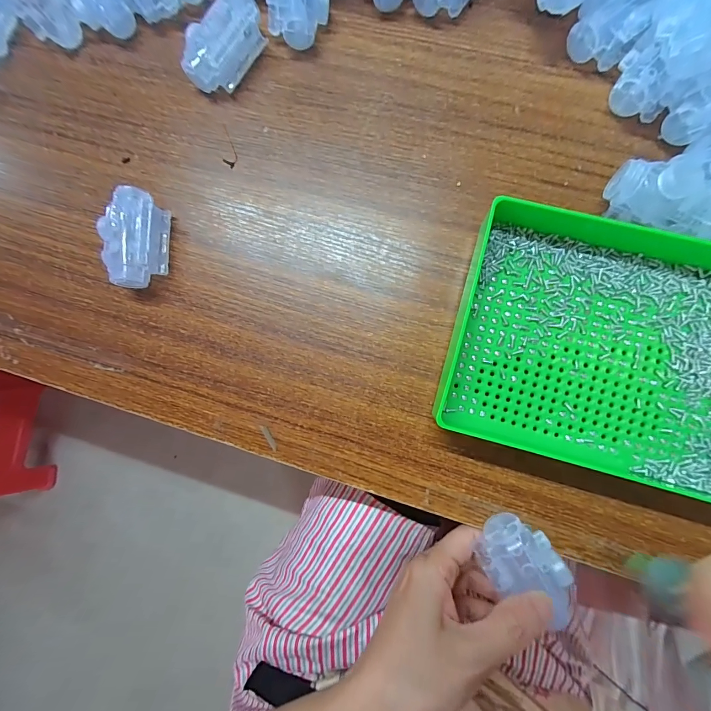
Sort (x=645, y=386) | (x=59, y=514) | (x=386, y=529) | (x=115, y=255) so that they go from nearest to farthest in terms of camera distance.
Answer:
(x=645, y=386) → (x=115, y=255) → (x=386, y=529) → (x=59, y=514)

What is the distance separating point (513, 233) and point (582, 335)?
0.082 meters

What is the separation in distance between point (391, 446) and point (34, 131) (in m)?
0.380

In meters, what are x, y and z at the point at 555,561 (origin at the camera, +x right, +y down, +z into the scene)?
(0.126, 0.129, 0.213)

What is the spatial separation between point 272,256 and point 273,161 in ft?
0.251

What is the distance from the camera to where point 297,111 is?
26.7 cm

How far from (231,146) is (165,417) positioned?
0.217 meters

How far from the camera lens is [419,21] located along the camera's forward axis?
263mm

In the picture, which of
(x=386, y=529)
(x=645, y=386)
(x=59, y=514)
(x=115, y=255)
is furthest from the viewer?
(x=59, y=514)

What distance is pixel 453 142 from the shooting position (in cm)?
25.5

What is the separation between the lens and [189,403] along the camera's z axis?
0.256 meters

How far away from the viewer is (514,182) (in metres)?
0.250

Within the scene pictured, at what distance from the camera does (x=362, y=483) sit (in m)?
0.243

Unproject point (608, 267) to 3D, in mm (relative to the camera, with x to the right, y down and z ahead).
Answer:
(169, -59, 227)

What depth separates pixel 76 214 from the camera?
0.276 meters

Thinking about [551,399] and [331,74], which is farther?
[331,74]

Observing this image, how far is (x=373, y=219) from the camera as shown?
257mm

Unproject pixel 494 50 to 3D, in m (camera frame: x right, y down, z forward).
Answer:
(0.105, -0.232, 0.258)

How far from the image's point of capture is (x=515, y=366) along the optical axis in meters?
0.230

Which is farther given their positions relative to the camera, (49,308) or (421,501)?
(49,308)

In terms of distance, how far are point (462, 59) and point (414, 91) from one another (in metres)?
0.044

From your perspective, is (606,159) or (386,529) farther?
(386,529)

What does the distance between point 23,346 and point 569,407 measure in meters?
0.408
